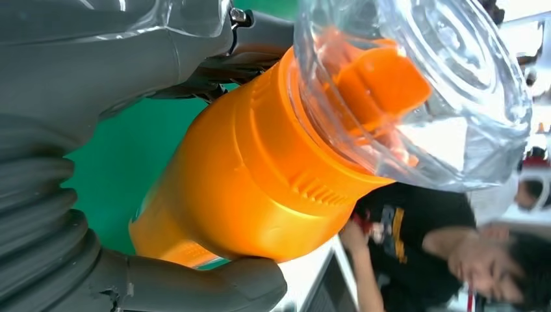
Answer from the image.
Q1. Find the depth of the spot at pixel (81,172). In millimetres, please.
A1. 328

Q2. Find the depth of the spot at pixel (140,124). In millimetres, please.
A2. 400

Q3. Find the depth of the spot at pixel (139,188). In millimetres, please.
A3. 389

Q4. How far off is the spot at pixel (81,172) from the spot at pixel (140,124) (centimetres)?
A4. 10.3

